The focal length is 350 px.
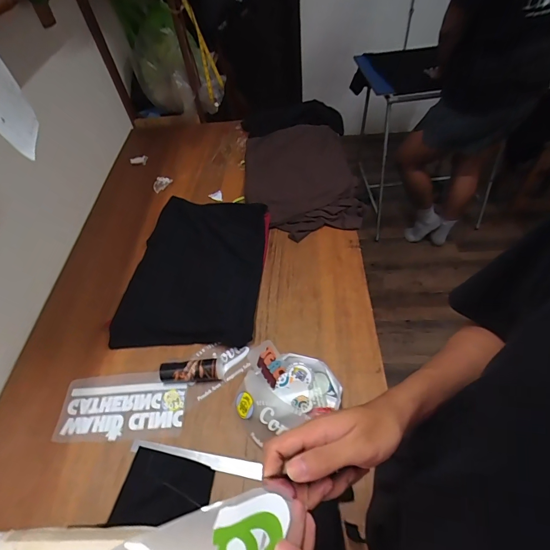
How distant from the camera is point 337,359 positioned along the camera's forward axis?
2.708 ft

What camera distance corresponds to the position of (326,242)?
106.2cm

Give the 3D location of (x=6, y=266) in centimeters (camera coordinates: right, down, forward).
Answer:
(-72.9, -2.2, 95.4)

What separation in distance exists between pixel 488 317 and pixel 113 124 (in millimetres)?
1481

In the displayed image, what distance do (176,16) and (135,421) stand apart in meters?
1.306

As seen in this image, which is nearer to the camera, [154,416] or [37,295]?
[154,416]

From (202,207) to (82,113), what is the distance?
59.5 centimetres

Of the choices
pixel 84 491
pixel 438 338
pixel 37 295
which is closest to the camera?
pixel 84 491

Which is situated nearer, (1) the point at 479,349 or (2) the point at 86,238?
(1) the point at 479,349

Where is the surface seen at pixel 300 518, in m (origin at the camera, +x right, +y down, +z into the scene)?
(0.019, 0.180, 0.259)

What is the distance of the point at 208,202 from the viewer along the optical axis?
119.8 centimetres

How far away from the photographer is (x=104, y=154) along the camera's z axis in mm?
1322

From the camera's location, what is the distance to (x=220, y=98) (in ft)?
4.887

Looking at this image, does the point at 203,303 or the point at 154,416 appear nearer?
the point at 154,416

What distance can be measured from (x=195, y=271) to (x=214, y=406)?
16.73 inches

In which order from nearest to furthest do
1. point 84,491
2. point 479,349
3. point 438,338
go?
point 479,349 < point 84,491 < point 438,338

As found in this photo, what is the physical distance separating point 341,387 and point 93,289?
2.283 ft

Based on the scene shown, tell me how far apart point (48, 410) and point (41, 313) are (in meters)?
0.302

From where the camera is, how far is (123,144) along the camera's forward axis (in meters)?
1.438

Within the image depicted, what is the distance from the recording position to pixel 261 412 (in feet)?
2.332

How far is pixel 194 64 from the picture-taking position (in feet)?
4.491

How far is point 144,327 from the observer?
906 mm

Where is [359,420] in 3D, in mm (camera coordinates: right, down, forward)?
(70, 120, 291)
